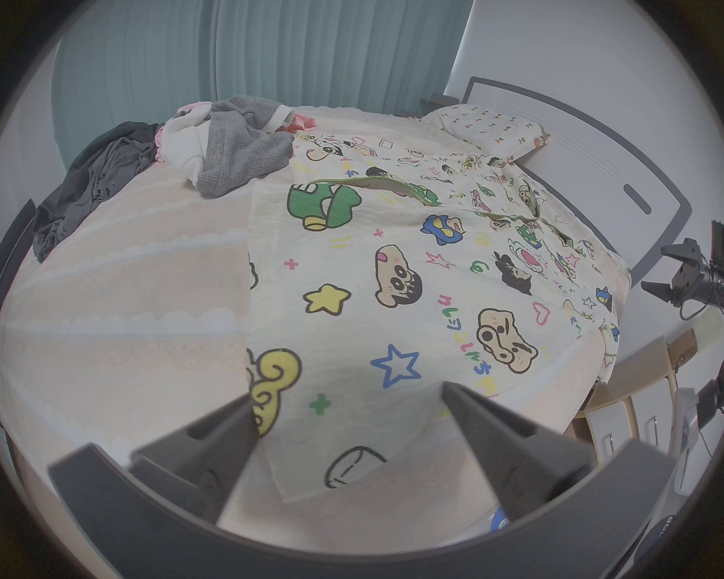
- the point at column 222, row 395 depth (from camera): 7.3 centimeters.
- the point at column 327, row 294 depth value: 10.2 centimeters.
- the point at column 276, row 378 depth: 7.1 centimeters.
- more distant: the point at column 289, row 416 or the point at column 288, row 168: The point at column 288, row 168.
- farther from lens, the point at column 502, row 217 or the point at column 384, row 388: The point at column 502, row 217.
